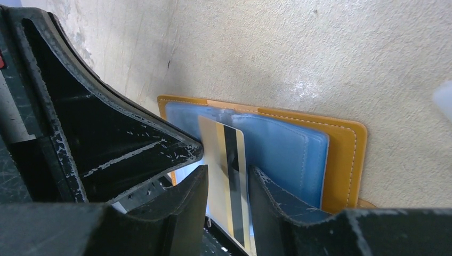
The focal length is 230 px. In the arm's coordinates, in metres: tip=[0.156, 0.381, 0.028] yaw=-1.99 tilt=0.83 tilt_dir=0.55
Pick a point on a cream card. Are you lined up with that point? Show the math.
Cream card: pixel (221, 149)
Going straight down, the gripper lands at: (235, 167)
Gap right in the image ≈ -0.013 m
Gap up in the image ≈ 0.010 m
Image right, in the arm's axes = (cos(yaw), sin(yaw)) = (cos(-1.99), sin(-1.99)) = (-0.407, -0.913)
Image up, in the arm's axes = (-sin(yaw), cos(yaw)) = (0.913, -0.407)
Move = gap right * image right + gap up * image up = -0.013 * (-0.407, -0.913) + 0.010 * (0.913, -0.407) = (0.014, 0.008) m
Target = tip + move = (0.156, 0.381) + (0.014, 0.008) = (0.170, 0.389) m
Length of the move = sqrt(0.014^2 + 0.008^2) = 0.016 m
Lined up (within 0.02 m)? 0.016 < 0.02, so yes
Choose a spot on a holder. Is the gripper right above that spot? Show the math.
Holder: pixel (346, 160)
Going straight down, the gripper lands at: (235, 167)
Gap right in the image ≈ 0.062 m
Gap up in the image ≈ 0.025 m
Image right, in the arm's axes = (cos(yaw), sin(yaw)) = (cos(-1.99), sin(-1.99)) = (-0.407, -0.913)
Image up, in the arm's axes = (-sin(yaw), cos(yaw)) = (0.913, -0.407)
Move = gap right * image right + gap up * image up = 0.062 * (-0.407, -0.913) + 0.025 * (0.913, -0.407) = (-0.002, -0.067) m
Target = tip + move = (0.156, 0.381) + (-0.002, -0.067) = (0.154, 0.314) m
Length of the move = sqrt((-0.002)^2 + (-0.067)^2) = 0.067 m
Lined up (within 0.02 m)? 0.067 >= 0.02, so no
